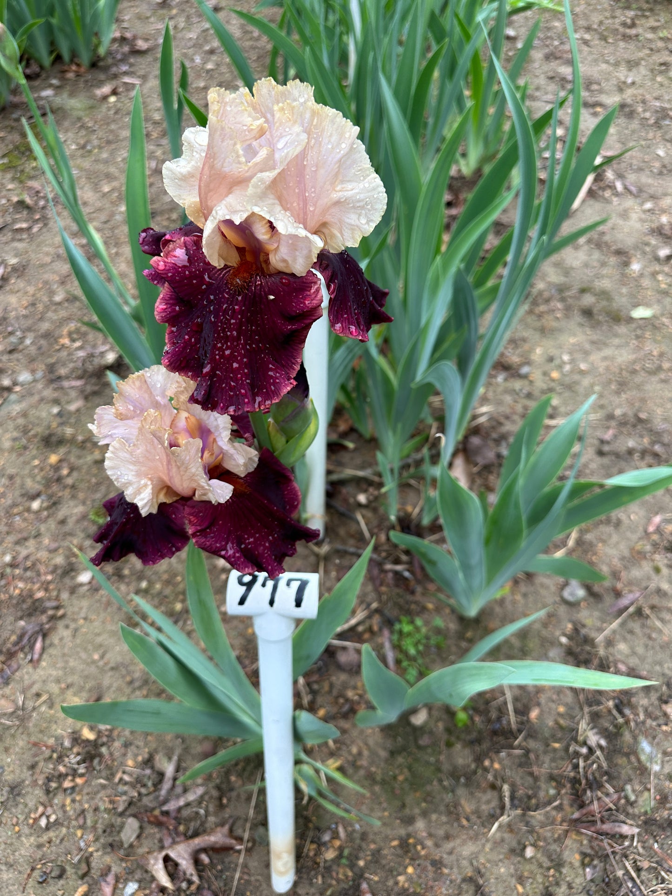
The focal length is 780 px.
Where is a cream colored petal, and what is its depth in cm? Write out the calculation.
Pixel: (329, 179)
Edge pixels: (305, 102), (350, 245)
Apparent size = √((350 - 305)² + (245 - 102)²) = 150 px
Real size ≈ 6.5 cm
Depth = focal length × real size / apparent size = 780 × 6.5 / 150 = 33.8 cm
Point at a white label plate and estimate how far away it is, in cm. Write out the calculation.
Pixel: (273, 594)
Edge pixels: (227, 593), (319, 595)
Apparent size = √((319 - 227)² + (595 - 593)²) = 92 px
Real size ≈ 5.0 cm
Depth = focal length × real size / apparent size = 780 × 5.0 / 92 = 42.4 cm
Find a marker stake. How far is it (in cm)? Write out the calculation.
Pixel: (320, 405)
Edge pixels: (320, 273), (320, 537)
Apparent size = 537 - 273 = 264 px
Real size ≈ 20.7 cm
Depth = focal length × real size / apparent size = 780 × 20.7 / 264 = 61.2 cm
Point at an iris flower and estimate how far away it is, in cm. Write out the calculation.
Pixel: (264, 242)
Edge pixels: (227, 411), (296, 81)
Apparent size = √((296 - 227)² + (411 - 81)²) = 337 px
Real size ≈ 14.5 cm
Depth = focal length × real size / apparent size = 780 × 14.5 / 337 = 33.6 cm
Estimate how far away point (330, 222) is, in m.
0.35
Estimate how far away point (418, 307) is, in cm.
66.6
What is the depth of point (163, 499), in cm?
39.0
